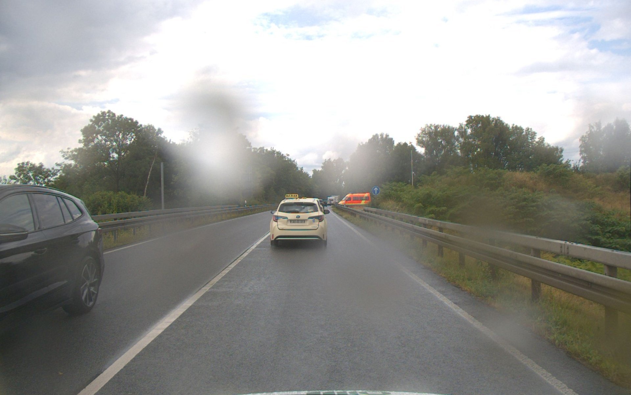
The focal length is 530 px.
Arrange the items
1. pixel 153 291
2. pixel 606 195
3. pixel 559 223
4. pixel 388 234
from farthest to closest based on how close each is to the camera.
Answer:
pixel 606 195
pixel 559 223
pixel 388 234
pixel 153 291

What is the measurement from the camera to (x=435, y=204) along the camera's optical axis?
26489mm

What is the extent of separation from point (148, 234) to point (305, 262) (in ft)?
32.3

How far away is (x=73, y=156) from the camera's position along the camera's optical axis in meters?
64.0

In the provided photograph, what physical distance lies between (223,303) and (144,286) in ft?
7.54

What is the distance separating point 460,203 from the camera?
26290 millimetres

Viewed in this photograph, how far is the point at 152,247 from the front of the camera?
16.2 metres

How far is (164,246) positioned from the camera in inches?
638

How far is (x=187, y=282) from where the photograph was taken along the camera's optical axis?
9.53 m

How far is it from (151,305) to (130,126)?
2374 inches

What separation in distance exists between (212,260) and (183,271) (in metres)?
1.83

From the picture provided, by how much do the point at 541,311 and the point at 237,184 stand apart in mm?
57672

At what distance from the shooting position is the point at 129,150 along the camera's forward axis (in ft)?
207

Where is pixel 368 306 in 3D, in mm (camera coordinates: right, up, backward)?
(674, -1514, -7497)

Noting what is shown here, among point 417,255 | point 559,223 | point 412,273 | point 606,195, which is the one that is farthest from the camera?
point 606,195

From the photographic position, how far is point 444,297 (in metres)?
8.08

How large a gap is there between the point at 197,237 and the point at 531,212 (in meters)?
20.1

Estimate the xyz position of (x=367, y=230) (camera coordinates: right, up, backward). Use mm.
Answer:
(2121, -1596, -24244)

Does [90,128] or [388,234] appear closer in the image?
[388,234]

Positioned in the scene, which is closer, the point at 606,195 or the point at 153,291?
the point at 153,291

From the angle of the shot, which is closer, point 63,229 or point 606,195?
point 63,229

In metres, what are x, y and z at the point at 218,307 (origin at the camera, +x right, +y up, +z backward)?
(-1.40, -1.48, -7.28)

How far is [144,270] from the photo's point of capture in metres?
11.1
